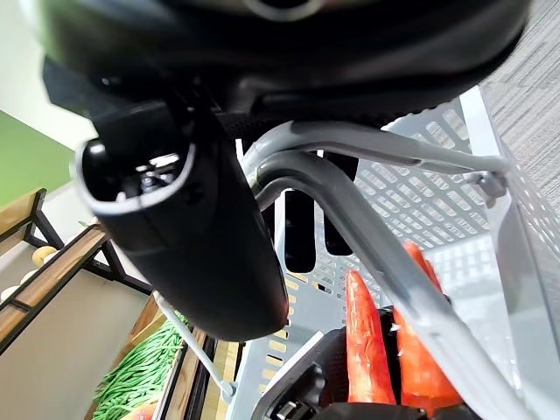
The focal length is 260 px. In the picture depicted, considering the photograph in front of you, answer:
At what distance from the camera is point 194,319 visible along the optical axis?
0.072m

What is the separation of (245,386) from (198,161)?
1.023 ft

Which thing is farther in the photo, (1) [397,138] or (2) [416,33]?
(1) [397,138]

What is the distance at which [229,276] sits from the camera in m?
0.063

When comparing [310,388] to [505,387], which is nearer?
[505,387]

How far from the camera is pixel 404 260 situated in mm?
78

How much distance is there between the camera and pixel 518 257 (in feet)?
0.453

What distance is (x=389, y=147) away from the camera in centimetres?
8.0

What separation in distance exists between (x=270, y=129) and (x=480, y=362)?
0.094m

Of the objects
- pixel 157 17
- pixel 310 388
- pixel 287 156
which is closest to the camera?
pixel 157 17

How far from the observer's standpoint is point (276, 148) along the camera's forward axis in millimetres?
73

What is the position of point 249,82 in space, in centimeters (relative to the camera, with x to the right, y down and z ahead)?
(-0.6, -2.7, 5.2)

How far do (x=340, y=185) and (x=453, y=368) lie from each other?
65mm

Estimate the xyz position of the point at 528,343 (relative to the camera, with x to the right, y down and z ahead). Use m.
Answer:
(0.114, 0.057, 0.118)

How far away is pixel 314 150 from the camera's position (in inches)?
2.92

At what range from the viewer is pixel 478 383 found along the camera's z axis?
0.256ft

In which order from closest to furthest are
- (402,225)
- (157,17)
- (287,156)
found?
(157,17), (287,156), (402,225)

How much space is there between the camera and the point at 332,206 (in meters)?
0.076

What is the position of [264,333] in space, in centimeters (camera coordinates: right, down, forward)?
(-0.4, 3.5, 8.0)

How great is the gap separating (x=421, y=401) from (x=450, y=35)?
0.188m

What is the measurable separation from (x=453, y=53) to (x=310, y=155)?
3.7 centimetres

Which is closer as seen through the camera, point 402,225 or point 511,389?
point 511,389

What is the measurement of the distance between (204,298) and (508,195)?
0.172 metres
